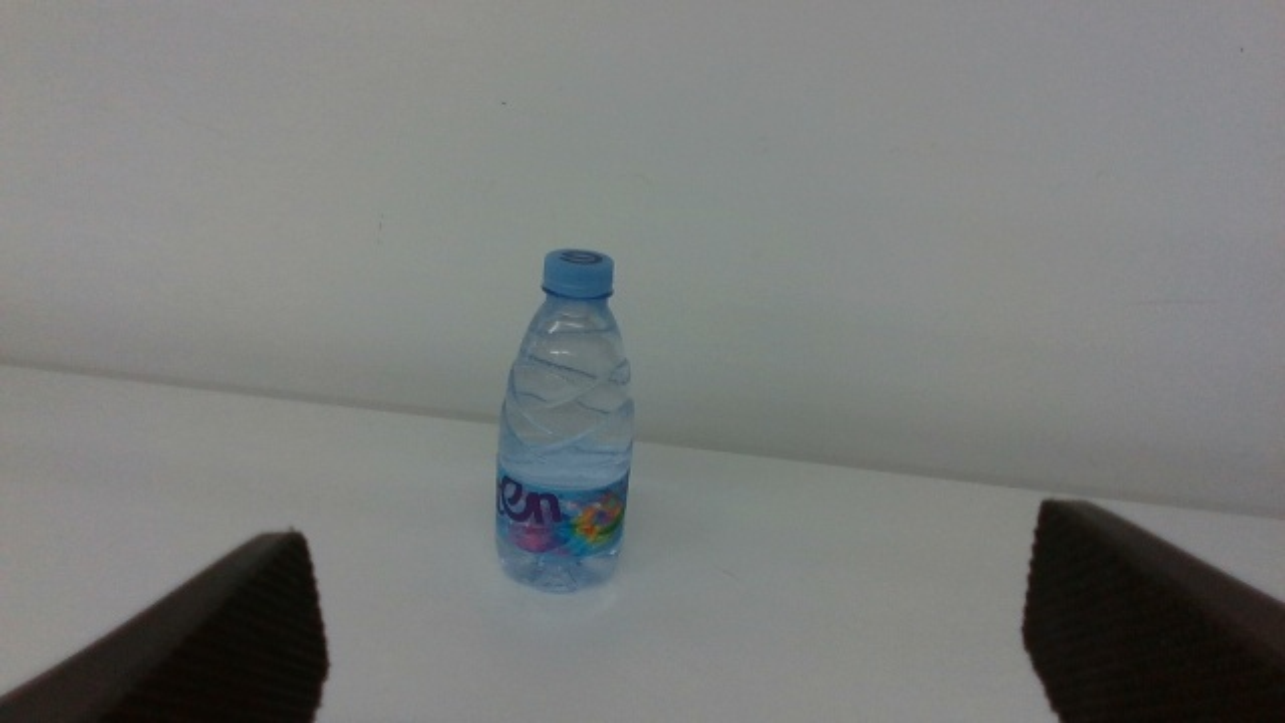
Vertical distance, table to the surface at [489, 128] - 19 cm.
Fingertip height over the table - 20 cm.
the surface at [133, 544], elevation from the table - 0 cm.
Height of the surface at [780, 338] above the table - 7 cm.
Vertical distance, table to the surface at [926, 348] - 7 cm.
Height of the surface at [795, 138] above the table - 20 cm.
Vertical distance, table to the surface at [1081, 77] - 26 cm.
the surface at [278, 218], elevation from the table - 11 cm.
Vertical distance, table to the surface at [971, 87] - 25 cm.
